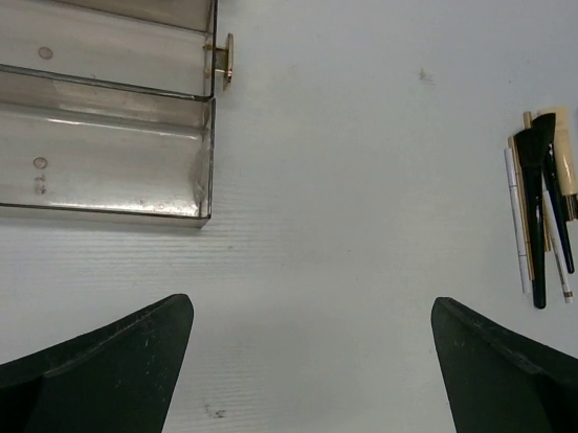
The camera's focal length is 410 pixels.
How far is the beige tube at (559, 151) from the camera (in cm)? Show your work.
True size ≈ 12.4 cm
Endpoints: (552, 107), (570, 220)
Size in pixels = sqrt((570 - 552)^2 + (220 - 107)^2) = 114 px
Depth = focal length * true size / size in pixels = 410 * 12.4 / 114 = 44.6 cm
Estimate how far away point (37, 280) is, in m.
0.278
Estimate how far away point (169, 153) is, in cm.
31.0
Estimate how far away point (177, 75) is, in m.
0.315
